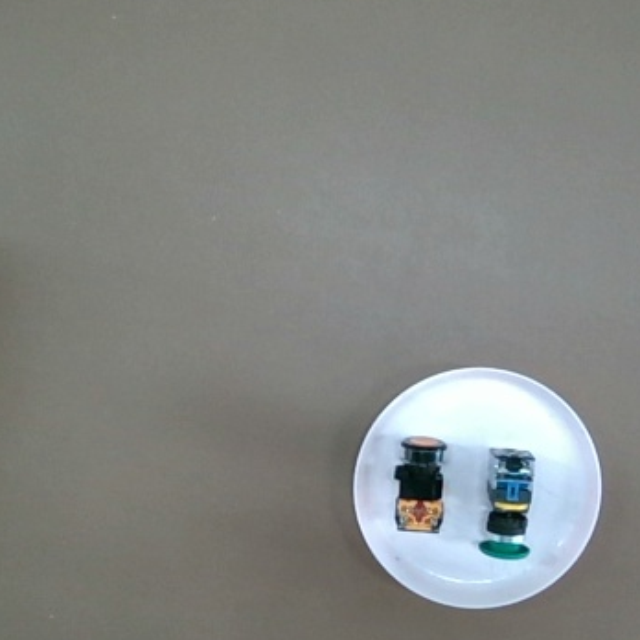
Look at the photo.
need width of the white plate at 479,409 I'd put it at 187mm.
How far away does the white plate at 479,409 sit from the point where this was shot? Close to 541mm.
